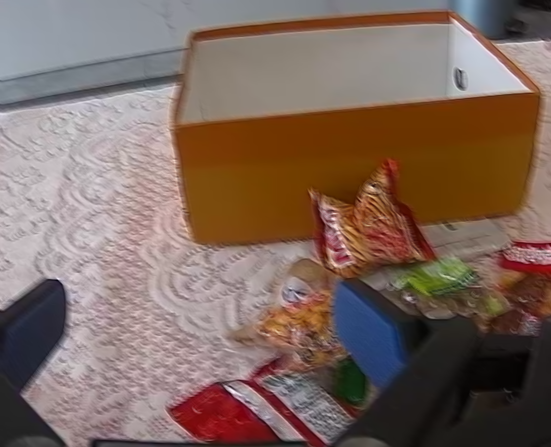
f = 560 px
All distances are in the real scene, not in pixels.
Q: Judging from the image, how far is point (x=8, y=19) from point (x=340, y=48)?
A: 147.9 cm
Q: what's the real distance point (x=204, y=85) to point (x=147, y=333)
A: 29.3 cm
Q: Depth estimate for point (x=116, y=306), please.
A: 42.1 cm
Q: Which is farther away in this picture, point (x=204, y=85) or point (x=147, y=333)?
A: Point (x=204, y=85)
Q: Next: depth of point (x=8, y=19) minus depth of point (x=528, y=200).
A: 112.2 cm
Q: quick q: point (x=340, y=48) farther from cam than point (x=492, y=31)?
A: No
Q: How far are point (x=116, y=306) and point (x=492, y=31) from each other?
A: 170.5 cm
